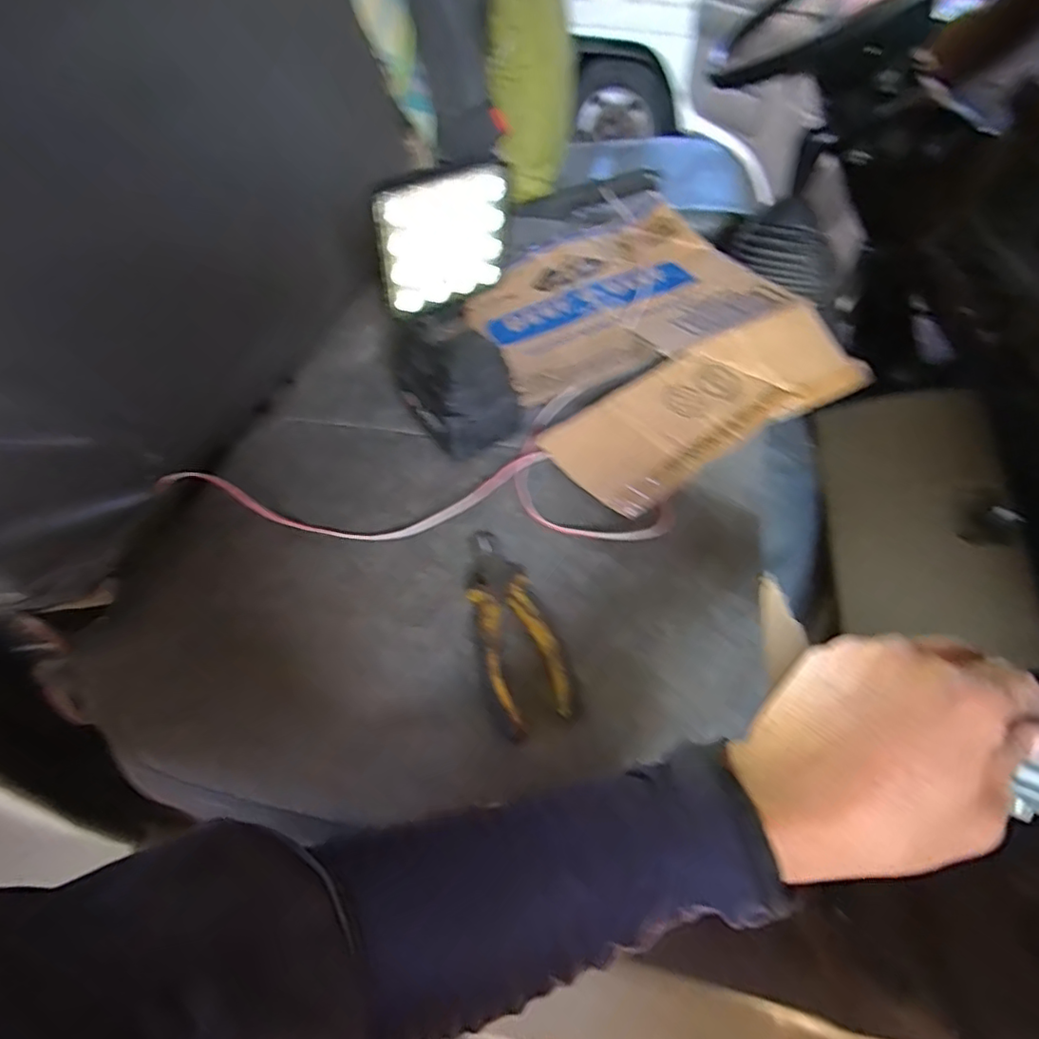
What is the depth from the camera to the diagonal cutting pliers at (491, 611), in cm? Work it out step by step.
Edges: (489, 532), (556, 714)
Actual size across the line of sight ~ 13.5 cm
Apparent size = sqrt((556 - 489)**2 + (714 - 532)**2) = 194 px
Focal length ~ 590 px
Depth = focal length * actual size / apparent size = 590 * 13.5 / 194 = 41.1 cm
